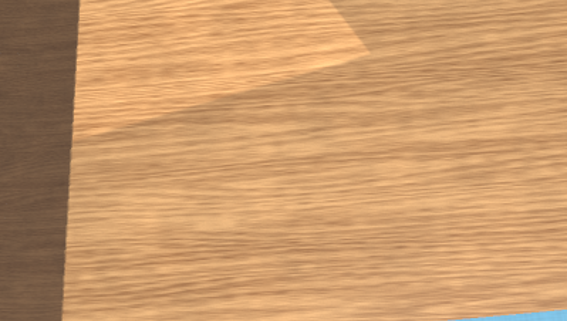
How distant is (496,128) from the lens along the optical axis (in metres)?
0.662

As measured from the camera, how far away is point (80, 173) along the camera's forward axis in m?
0.711

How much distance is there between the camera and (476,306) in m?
0.623

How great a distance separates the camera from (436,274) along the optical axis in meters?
0.635

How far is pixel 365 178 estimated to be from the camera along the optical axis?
0.668 m
